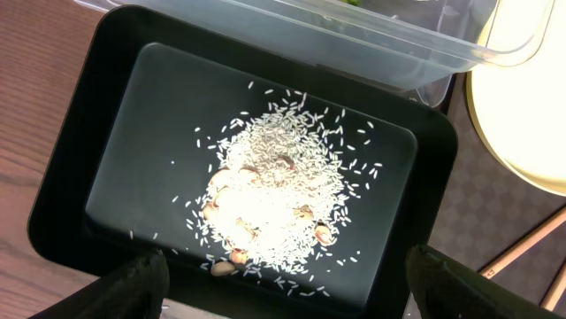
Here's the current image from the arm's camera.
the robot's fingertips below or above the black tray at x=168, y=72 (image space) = below
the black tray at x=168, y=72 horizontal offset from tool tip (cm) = 9.6 to the left
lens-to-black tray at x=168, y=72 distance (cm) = 23.6
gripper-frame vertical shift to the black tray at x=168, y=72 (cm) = 3.3 up
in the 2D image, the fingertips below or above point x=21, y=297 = above
